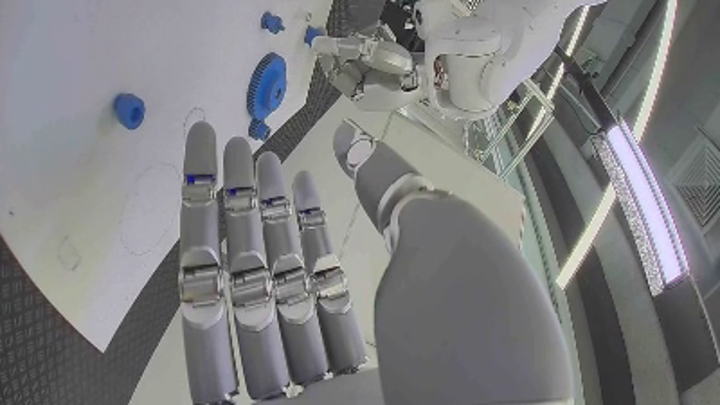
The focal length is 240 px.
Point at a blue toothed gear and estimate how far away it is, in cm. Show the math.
Pixel: (267, 89)
Edge pixels: (251, 135), (278, 54)
Size in pixels = sqrt((278 - 251)^2 + (135 - 54)^2) = 85 px
Real size ≈ 7.9 cm
Distance from the camera = focal length * real size / size in pixels = 240 * 7.9 / 85 = 22.3 cm
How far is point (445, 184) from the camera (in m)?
1.212
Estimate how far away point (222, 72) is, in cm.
16.2
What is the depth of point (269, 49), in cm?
21.4
